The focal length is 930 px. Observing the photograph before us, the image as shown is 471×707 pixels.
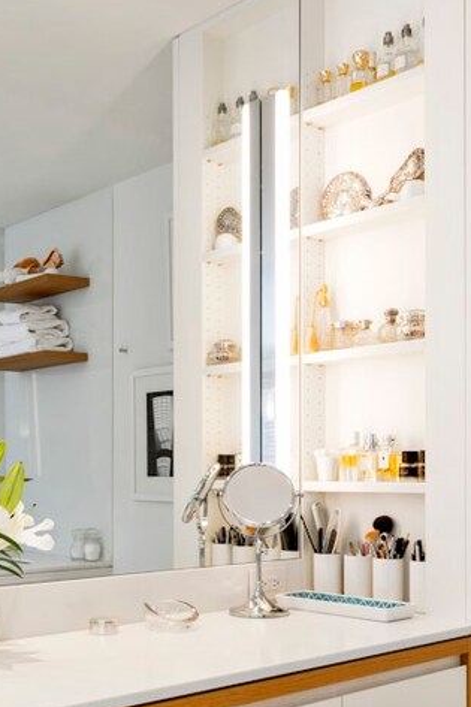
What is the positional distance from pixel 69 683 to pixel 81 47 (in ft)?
4.77

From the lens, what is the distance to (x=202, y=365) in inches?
93.1

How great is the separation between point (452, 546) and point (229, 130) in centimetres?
120

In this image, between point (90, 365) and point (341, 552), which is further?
point (341, 552)

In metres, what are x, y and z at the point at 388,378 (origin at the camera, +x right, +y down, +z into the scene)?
(0.40, 0.07, 2.47)

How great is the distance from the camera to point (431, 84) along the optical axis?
229 centimetres

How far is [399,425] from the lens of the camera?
7.92 feet

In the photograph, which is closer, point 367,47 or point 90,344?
point 90,344

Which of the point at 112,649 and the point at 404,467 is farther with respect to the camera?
the point at 404,467

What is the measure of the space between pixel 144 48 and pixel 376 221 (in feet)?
2.33

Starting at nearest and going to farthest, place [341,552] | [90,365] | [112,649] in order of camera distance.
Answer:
1. [112,649]
2. [90,365]
3. [341,552]

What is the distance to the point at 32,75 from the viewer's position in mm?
2113

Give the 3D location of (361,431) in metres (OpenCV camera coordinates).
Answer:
(0.34, 0.21, 2.50)

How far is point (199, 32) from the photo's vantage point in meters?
2.47

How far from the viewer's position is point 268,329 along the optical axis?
2.51 m

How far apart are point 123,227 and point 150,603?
87 cm

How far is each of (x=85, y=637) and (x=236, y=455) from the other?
0.71 meters

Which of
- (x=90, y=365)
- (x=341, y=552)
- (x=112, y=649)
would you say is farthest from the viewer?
(x=341, y=552)

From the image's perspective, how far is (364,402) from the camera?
8.24 feet

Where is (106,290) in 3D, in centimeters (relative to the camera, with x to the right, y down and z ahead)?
(-29, -14, 215)

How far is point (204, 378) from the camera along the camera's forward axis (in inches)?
93.1

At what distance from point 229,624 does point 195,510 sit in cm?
31

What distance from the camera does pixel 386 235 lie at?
98.8 inches
